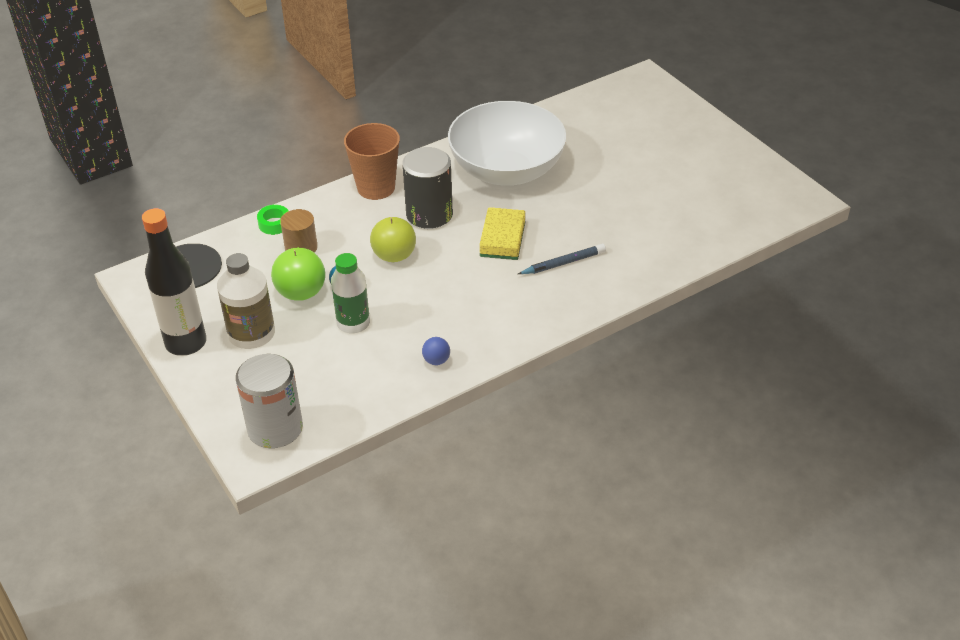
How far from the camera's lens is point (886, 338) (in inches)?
107.54

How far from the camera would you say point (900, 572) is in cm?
229.9

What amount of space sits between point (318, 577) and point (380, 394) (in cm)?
74.0

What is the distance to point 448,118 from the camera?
10.978 ft

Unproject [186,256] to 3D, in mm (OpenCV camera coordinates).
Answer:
(-449, -97, 1897)

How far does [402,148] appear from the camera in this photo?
3253 millimetres

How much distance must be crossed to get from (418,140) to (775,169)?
1.42 meters

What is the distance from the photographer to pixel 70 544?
7.772 feet

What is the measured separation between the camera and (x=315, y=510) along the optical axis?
2.42 metres

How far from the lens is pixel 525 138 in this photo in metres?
2.08

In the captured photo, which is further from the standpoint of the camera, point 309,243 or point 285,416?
point 309,243

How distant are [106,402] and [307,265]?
1.03 m

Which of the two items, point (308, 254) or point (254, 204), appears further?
point (254, 204)

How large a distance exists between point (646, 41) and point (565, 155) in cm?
166.0

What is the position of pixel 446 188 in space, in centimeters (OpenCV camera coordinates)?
(-5.1, -20.1, 189.8)

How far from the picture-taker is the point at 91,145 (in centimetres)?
310.6

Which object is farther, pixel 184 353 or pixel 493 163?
pixel 493 163
